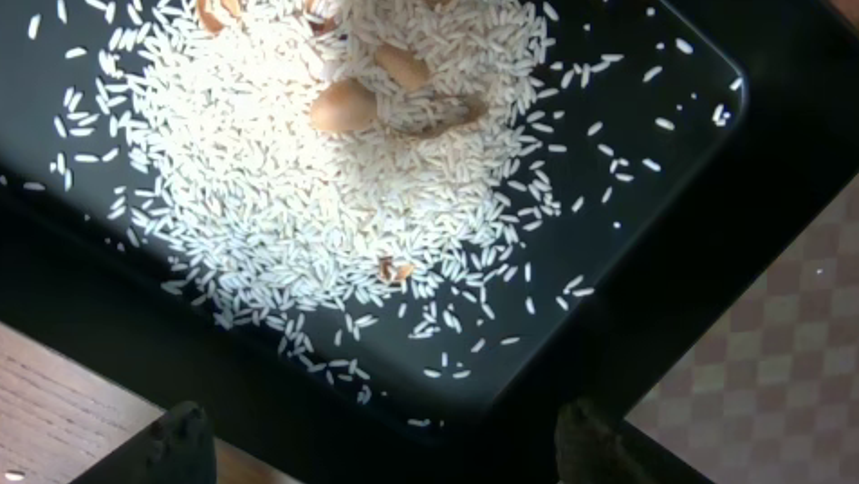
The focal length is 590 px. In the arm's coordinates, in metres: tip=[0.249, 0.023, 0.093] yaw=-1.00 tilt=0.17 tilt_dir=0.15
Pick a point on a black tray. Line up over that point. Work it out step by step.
Black tray: at (2, 244)
Going straight down, the gripper lands at: (357, 239)
Error right in the image ≈ -0.104 m
Error up in the image ≈ 0.003 m
Image right, in the arm's axes = (cos(yaw), sin(yaw)) = (cos(-1.00), sin(-1.00)) = (0.540, -0.841)
Image up, in the arm's axes = (-sin(yaw), cos(yaw)) = (0.841, 0.540)
Move = error right × image right + error up × image up = -0.104 × (0.540, -0.841) + 0.003 × (0.841, 0.540) = (-0.054, 0.089) m
New position = tip + move = (0.249, 0.023) + (-0.054, 0.089) = (0.195, 0.112) m
Length of the move = √((-0.054)² + 0.089²) = 0.104 m
Lined up before moving (within 0.02 m)? 0.104 ≥ 0.02, so no
